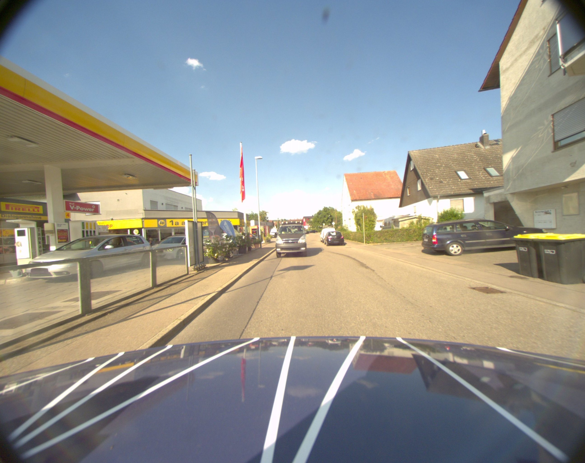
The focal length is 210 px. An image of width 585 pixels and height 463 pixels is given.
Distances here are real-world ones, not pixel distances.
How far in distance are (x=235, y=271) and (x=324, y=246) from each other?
41.5ft

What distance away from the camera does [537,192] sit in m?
8.80

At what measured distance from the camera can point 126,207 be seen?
1939 centimetres

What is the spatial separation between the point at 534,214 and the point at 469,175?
42.2 ft

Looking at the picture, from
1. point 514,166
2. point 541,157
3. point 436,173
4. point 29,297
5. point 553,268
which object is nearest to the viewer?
point 553,268

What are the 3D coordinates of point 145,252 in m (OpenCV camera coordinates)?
(-7.13, 0.92, 9.91)

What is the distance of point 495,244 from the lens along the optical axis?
8.44 metres

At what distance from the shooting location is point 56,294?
605 centimetres

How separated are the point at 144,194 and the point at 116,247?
42.9 feet

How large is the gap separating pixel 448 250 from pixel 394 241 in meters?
9.17

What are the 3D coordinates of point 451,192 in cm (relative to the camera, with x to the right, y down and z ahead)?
(1455, -378, 1891)

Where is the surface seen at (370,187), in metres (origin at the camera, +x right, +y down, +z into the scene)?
(14.76, -8.92, 39.59)

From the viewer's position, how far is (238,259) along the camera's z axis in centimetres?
1173

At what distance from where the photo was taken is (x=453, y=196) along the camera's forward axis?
19106 millimetres

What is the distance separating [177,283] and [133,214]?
17.8m

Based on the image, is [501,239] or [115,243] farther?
[115,243]

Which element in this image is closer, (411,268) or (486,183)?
(411,268)

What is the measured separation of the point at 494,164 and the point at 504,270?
67.3 ft

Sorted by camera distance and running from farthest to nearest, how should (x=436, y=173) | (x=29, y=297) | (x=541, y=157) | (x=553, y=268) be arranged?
(x=436, y=173) > (x=541, y=157) > (x=29, y=297) > (x=553, y=268)

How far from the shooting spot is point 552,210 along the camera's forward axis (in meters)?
8.76

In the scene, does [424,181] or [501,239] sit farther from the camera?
[424,181]

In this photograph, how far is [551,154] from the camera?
303 inches

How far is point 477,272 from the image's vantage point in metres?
6.57
